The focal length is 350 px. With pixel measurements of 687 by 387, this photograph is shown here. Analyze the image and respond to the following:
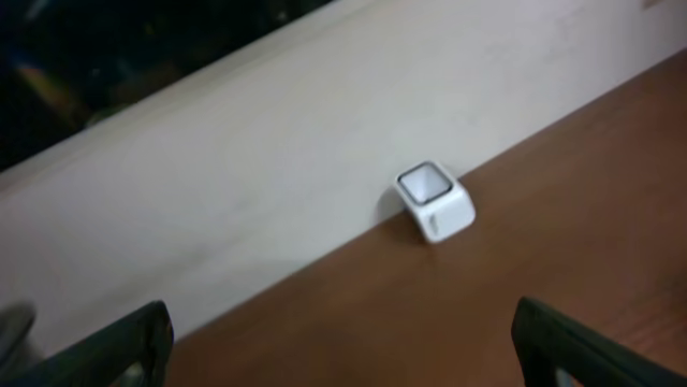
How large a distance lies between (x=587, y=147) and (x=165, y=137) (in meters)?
0.719

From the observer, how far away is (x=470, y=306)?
450mm

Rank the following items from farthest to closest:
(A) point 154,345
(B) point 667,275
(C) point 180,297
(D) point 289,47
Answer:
(C) point 180,297
(D) point 289,47
(B) point 667,275
(A) point 154,345

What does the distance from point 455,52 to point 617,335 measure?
1.591 ft

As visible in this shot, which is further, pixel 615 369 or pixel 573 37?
pixel 573 37

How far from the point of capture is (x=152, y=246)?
1.938 feet

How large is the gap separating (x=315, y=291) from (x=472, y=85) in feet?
1.557

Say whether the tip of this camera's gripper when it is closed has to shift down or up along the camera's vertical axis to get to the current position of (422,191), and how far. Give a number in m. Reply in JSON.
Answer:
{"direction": "up", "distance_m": 0.038}

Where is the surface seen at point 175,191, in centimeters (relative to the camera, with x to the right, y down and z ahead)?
(-27.8, -0.4, 56.9)

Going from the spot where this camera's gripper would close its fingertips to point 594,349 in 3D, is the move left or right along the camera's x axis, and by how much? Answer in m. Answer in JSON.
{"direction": "right", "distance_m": 0.050}

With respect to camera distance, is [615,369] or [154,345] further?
[154,345]

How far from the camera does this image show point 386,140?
641 millimetres

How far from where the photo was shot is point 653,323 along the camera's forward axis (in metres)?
0.346

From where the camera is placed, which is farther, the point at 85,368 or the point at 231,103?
the point at 231,103

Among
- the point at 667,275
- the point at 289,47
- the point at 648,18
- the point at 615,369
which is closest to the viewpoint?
the point at 615,369

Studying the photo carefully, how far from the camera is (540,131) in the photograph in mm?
732

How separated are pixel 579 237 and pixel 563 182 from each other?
13.9 centimetres

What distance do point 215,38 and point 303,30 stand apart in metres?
0.131

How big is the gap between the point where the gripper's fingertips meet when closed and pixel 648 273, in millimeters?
456

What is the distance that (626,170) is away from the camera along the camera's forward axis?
21.13 inches

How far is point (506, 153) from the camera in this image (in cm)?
72.1

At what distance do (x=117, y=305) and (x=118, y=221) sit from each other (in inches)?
6.43

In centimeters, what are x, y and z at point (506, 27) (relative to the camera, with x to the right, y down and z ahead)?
(29.2, -30.3, 62.6)

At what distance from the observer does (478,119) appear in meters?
0.680

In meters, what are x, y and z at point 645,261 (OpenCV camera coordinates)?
(0.351, 0.078, 0.402)

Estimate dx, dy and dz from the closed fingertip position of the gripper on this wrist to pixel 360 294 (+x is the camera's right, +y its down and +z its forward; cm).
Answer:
(2.5, 12.4, 46.0)

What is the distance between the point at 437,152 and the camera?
2.232 feet
